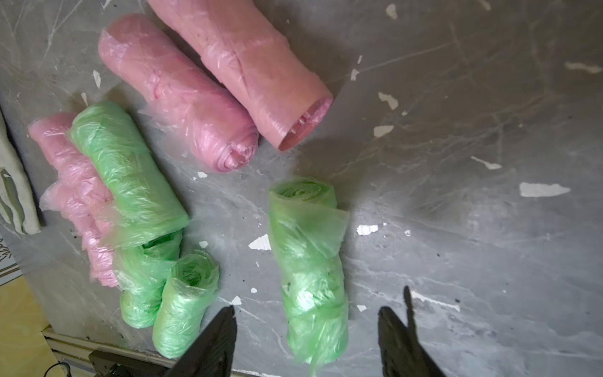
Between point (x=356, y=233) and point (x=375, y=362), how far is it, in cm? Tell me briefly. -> approx 9.2 centimeters
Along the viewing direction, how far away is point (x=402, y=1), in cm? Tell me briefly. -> 10.3 centimeters.
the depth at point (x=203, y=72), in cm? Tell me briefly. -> Roughly 13.5 centimeters from the viewpoint.
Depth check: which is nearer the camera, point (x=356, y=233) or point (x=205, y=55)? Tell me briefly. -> Point (x=205, y=55) sits closer.
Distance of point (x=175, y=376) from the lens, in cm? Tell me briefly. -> 6.5 centimeters or so.
